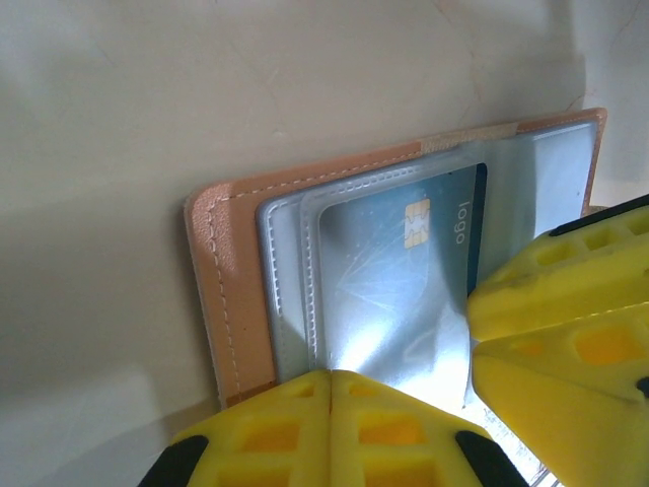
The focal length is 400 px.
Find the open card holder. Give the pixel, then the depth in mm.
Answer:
[228,275], 75 mm

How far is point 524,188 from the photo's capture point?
12.3cm

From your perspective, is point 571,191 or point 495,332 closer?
point 495,332

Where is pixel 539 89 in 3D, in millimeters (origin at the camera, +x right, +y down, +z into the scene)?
(70, -50, 129)

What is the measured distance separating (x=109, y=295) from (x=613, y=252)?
116 millimetres

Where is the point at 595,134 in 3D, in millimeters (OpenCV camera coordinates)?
(98, -39, 142)

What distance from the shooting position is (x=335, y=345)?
92 millimetres

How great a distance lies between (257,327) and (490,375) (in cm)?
5.7

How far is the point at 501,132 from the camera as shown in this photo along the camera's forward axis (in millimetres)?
116

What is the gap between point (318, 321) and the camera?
87 mm

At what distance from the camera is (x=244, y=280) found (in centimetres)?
7.7

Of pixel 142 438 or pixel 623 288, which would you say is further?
pixel 623 288

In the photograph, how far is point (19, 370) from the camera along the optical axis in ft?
0.208

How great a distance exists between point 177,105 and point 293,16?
0.091ft

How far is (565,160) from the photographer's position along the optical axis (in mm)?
133

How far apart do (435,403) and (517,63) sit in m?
0.107

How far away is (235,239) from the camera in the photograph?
0.073 m

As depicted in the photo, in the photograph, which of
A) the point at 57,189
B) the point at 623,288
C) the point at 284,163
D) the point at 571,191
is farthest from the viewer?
the point at 571,191
